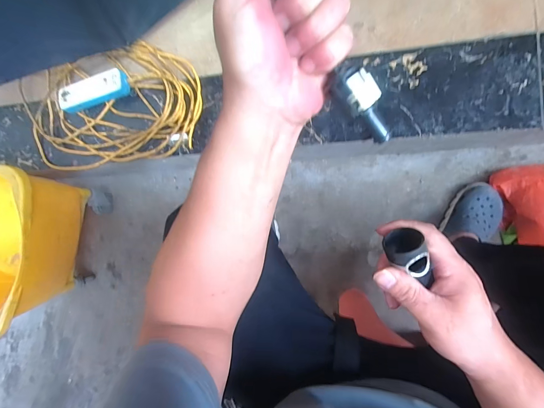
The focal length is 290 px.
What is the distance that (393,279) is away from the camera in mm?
247

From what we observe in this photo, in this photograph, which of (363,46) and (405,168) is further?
(405,168)

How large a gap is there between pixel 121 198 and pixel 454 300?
101.4 centimetres

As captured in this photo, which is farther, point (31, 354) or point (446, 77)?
point (31, 354)

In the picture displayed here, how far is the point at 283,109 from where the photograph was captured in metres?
0.202

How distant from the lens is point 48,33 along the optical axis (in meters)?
0.624

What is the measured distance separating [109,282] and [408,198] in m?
1.013

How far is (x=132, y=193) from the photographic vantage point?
3.324ft

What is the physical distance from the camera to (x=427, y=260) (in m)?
0.248

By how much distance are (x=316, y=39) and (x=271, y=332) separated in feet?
1.078

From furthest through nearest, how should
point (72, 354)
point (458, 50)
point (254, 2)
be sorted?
point (72, 354) > point (458, 50) > point (254, 2)

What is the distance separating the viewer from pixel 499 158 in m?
0.768

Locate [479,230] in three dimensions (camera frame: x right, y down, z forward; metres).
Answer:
(0.492, 0.062, 0.697)

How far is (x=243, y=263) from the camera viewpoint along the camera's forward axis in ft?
0.859

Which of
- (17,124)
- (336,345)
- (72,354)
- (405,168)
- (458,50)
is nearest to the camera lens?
(336,345)

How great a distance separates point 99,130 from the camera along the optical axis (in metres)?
0.836

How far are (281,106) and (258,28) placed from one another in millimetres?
48

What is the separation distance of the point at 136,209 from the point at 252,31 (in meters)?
0.997

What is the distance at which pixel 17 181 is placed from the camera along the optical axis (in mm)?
638

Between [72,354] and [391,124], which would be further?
[72,354]

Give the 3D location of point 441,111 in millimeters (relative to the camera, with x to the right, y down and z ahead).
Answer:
(371, -203, 644)

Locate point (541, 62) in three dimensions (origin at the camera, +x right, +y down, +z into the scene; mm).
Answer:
(566, -298, 617)

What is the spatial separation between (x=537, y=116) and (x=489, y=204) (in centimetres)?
21.0
